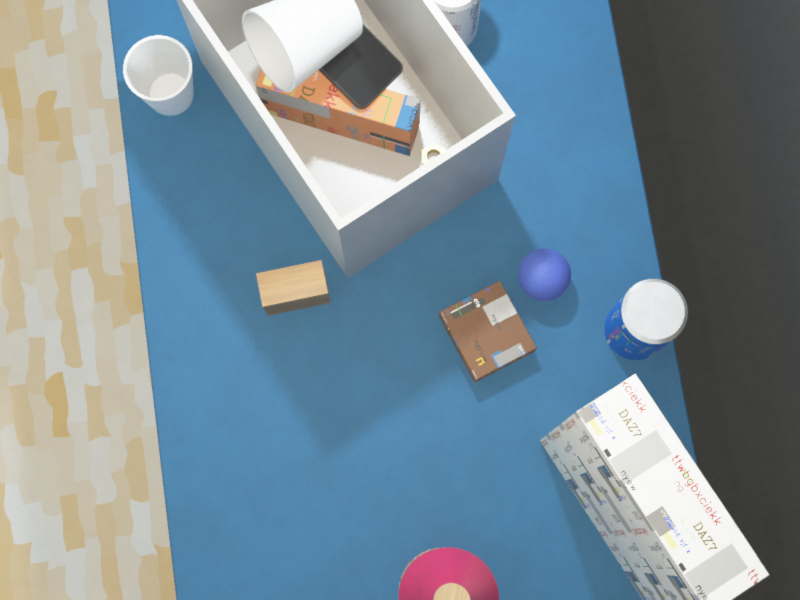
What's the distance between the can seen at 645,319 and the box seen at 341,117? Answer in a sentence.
I'd say 1.3 ft.
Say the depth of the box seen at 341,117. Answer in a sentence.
I'd estimate 4.6 ft.
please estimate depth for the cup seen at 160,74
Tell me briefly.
4.8 ft or so.
